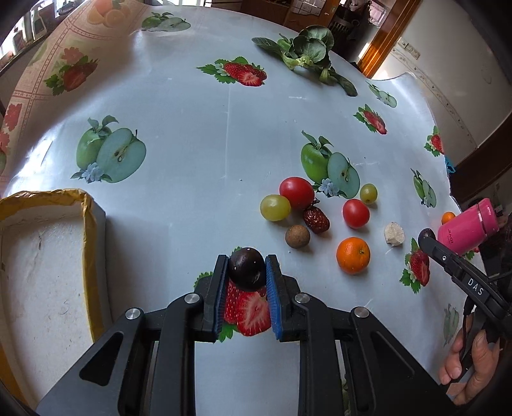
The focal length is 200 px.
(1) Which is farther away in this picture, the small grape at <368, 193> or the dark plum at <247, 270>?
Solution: The small grape
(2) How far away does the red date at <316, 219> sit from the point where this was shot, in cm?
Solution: Roughly 17.3 cm
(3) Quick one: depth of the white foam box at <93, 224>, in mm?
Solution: Roughly 112 mm
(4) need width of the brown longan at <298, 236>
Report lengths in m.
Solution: Roughly 0.022 m
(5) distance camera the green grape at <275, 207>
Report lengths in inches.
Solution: Roughly 6.4 in
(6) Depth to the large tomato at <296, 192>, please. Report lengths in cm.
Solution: Roughly 16.8 cm
